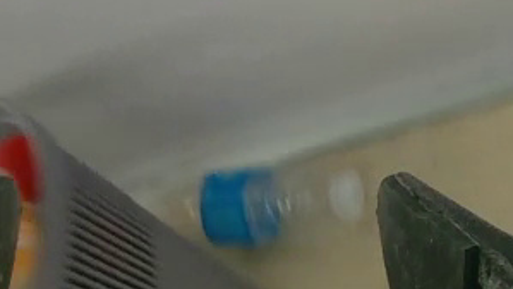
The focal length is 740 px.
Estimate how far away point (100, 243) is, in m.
0.349
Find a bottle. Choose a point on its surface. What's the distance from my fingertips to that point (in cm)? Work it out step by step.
Where the fingertips would meet: at (198, 187), depth ≈ 15.0 cm
Bottle: at (249, 205), depth ≈ 55.6 cm
Ahead = object depth - fingertip depth = 55.6 - 15.0 = 40.6 cm
Right of the fingertips ≈ 3.4 cm
Down from the fingertips ≈ 5.7 cm
Distance = √(ahead² + right² + down²) = √(40.6² + 3.4² + 5.7²) = 41.1 cm
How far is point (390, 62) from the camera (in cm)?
55.6
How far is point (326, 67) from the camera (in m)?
0.558
